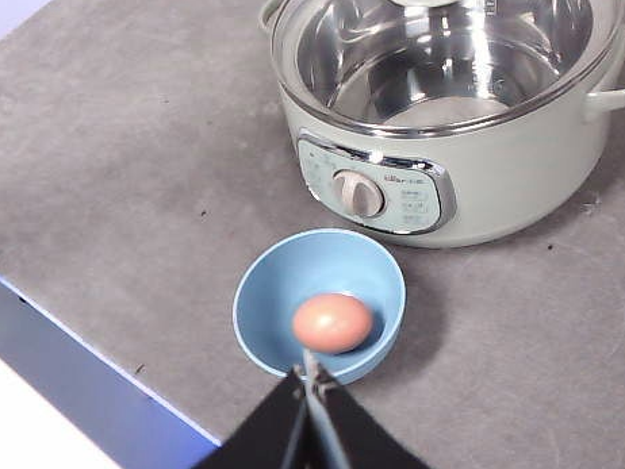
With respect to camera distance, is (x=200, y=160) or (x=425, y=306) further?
(x=200, y=160)

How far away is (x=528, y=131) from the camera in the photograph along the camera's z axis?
14.73 inches

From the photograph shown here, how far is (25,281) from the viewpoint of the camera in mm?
555

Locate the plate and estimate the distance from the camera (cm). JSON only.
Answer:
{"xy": [272, 307], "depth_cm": 44.8}

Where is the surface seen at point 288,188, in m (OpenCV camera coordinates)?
(-0.022, -0.042, 0.555)

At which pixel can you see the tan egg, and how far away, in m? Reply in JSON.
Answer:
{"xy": [333, 323], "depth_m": 0.418}

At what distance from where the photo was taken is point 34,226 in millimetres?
597

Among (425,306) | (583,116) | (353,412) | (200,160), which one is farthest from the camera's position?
(200,160)

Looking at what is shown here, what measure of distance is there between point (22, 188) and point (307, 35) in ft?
1.154

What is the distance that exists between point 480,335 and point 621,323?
91 mm

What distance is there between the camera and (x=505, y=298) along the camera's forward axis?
442mm

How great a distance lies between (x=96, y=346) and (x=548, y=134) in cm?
37.4

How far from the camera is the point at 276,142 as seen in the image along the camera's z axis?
595mm

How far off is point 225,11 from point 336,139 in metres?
0.420

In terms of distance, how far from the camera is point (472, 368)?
415 millimetres

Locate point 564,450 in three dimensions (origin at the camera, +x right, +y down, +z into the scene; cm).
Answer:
(15.5, 13.3, 37.0)

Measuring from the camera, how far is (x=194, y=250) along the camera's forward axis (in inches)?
21.07

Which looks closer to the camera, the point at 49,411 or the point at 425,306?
the point at 425,306

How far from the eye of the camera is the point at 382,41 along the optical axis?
515 millimetres
